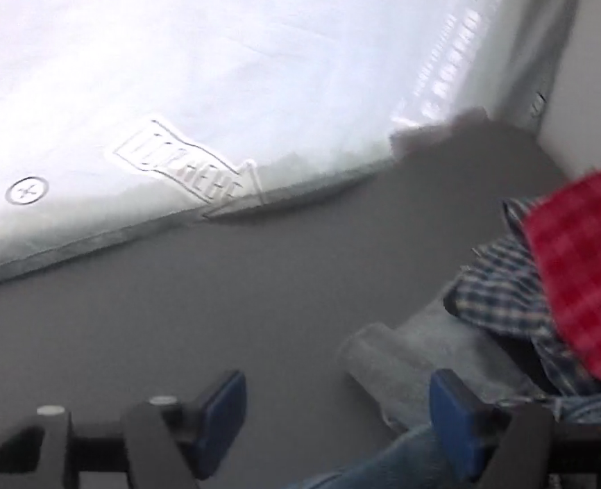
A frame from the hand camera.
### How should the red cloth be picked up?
Pinch one layer and lift gently

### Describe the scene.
A gripper with blue-padded fingers is over a dark grey surface. Denim and checked fabrics are heaped on the right, and a white printed sheet covers the upper left.

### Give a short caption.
Gripper above a pile of clothes

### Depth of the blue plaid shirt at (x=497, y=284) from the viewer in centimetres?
28.1 cm

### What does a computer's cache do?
It keeps frequently used data close at hand so it can be reached faster.

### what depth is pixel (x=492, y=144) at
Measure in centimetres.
50.7 cm

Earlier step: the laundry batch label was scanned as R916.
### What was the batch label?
The laundry batch label was R916.

